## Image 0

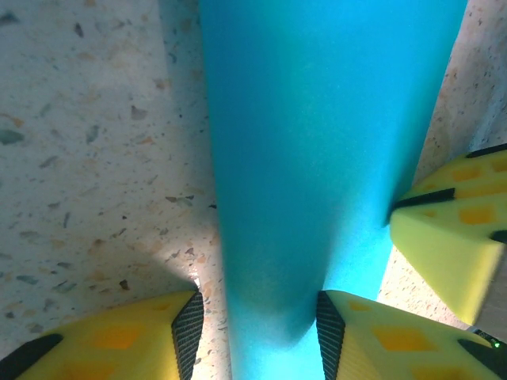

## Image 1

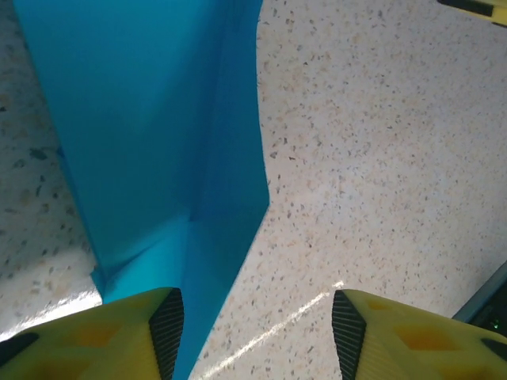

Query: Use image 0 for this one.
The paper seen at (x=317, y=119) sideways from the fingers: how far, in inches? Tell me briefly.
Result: 0.6 inches to the right, more or less.
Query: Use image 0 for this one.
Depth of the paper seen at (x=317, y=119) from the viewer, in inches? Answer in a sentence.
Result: It's roughly 3.1 inches from the lens.
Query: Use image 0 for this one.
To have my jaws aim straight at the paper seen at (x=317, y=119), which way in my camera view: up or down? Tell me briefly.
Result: Up.
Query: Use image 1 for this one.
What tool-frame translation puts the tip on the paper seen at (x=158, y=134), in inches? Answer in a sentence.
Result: It's 1.6 inches to the left, 1.5 inches up and 2.0 inches forward.
